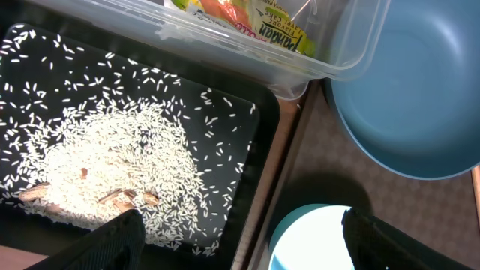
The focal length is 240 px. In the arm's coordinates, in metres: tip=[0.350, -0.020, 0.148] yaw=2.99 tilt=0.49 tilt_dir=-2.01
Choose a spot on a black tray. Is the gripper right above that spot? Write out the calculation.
Black tray: pixel (31, 235)
Going straight down, the gripper lands at: (218, 170)
Error right in the picture ~ -0.166 m
Error up in the picture ~ -0.056 m
Picture right, in the arm's axes = (cos(yaw), sin(yaw)) = (cos(2.99), sin(2.99)) = (-0.989, 0.151)
Picture up, in the arm's axes = (-sin(yaw), cos(yaw)) = (-0.151, -0.989)
Move = error right * picture right + error up * picture up = -0.166 * (-0.989, 0.151) + (-0.056) * (-0.151, -0.989) = (0.173, 0.030) m
Target = tip + move = (0.350, -0.020) + (0.173, 0.030) = (0.523, 0.010) m
Length of the move = sqrt(0.173**2 + 0.030**2) = 0.176 m
Lined up (within 0.02 m)? 0.176 >= 0.02, so no
